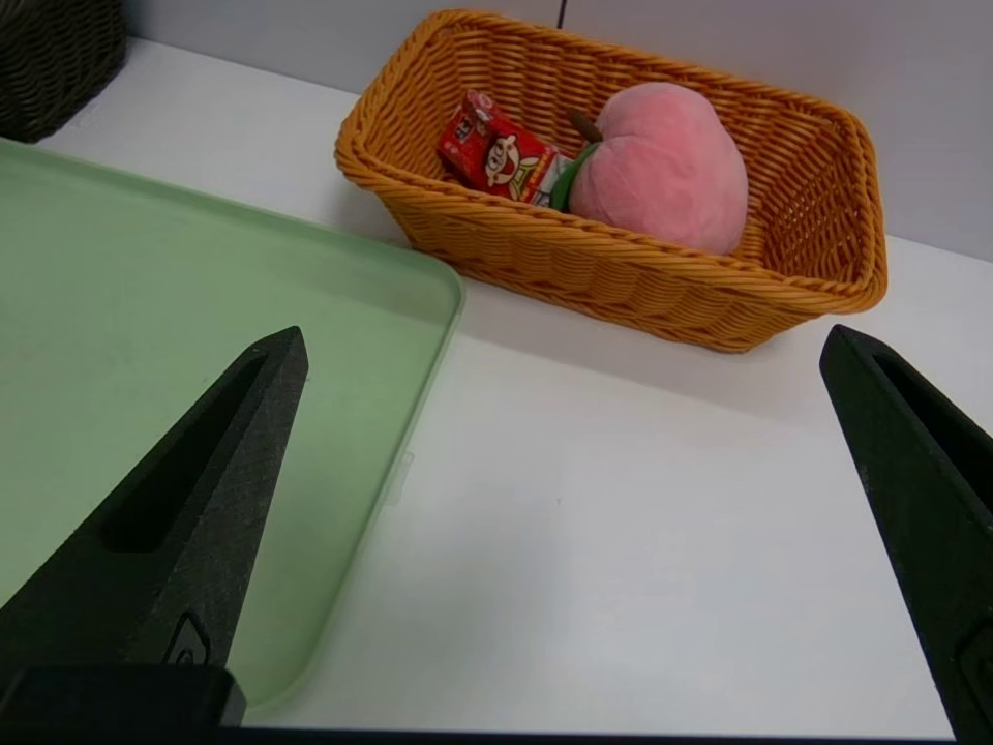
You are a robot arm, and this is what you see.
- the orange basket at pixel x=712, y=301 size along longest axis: 29 centimetres
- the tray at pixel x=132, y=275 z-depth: 39 centimetres
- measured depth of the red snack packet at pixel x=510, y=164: 41 centimetres
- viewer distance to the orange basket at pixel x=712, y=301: 35 centimetres
